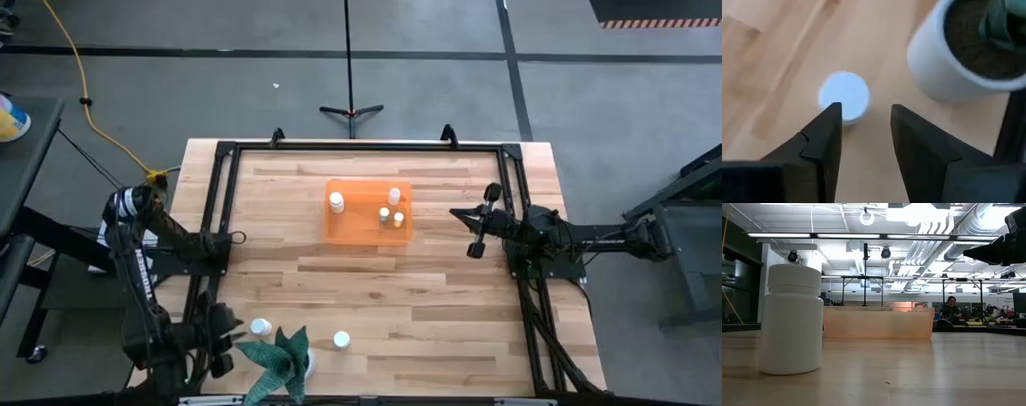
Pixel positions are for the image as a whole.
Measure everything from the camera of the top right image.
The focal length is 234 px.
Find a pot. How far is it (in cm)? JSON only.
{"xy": [968, 52], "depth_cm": 18.6}
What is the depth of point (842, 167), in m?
0.22
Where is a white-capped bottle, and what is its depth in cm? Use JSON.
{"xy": [844, 96], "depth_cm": 17.1}
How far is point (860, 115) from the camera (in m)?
0.17
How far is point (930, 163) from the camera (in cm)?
6.8
